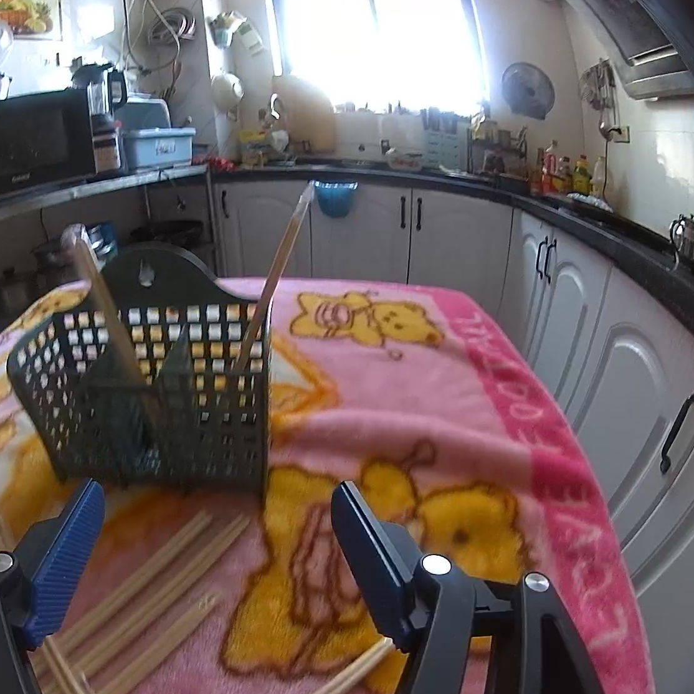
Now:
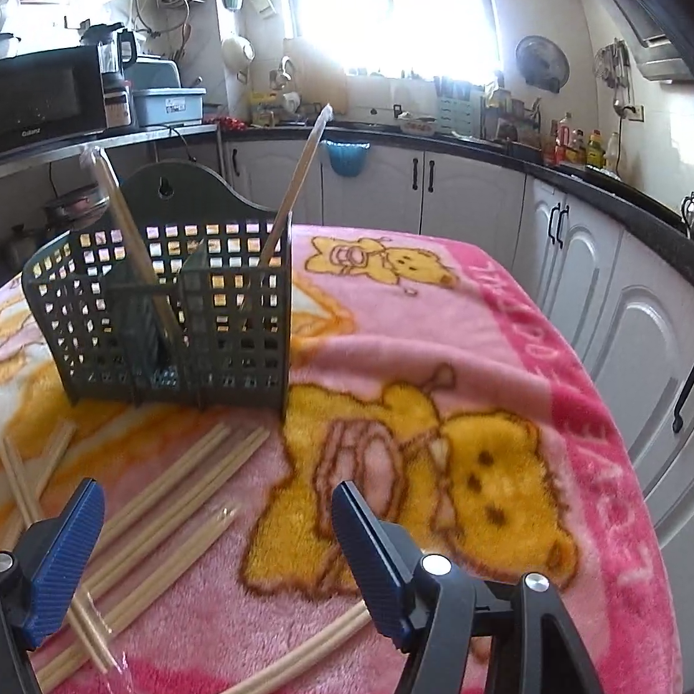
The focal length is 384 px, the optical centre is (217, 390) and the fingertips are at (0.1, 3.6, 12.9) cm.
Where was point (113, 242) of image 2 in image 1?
[96, 324]
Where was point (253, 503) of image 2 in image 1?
[233, 590]
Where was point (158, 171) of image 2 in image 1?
[139, 254]
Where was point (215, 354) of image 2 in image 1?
[197, 445]
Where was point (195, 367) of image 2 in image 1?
[178, 455]
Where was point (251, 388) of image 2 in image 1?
[232, 476]
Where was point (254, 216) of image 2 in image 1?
[235, 303]
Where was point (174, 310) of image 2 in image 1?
[157, 400]
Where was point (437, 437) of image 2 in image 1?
[413, 517]
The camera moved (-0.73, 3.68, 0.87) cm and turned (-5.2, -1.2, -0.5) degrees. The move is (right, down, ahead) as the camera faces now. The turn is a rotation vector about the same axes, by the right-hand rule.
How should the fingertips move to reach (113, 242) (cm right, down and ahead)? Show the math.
Same point in image 1: (96, 324)
Lens distortion: too large to triangulate
Depth ≈ 27.6 cm
Right of the camera ≈ -8.1 cm
Down from the camera ≈ -11.6 cm
Offset = (right, down, depth) - fingertips = (-8.1, -11.6, 27.6) - (0.1, 3.6, 12.9) = (-8.2, -15.2, 14.7) cm
Would closing now pinch that exact spot? no
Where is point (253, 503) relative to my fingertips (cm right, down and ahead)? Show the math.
Same point in image 1: (233, 590)
Lens distortion: too large to triangulate
Depth ≈ 20.8 cm
Right of the camera ≈ 2.0 cm
Down from the camera ≈ 6.4 cm
Offset = (right, down, depth) - fingertips = (2.0, 6.4, 20.8) - (0.1, 3.6, 12.9) = (1.9, 2.8, 7.9) cm
Would closing now pinch that exact spot? no
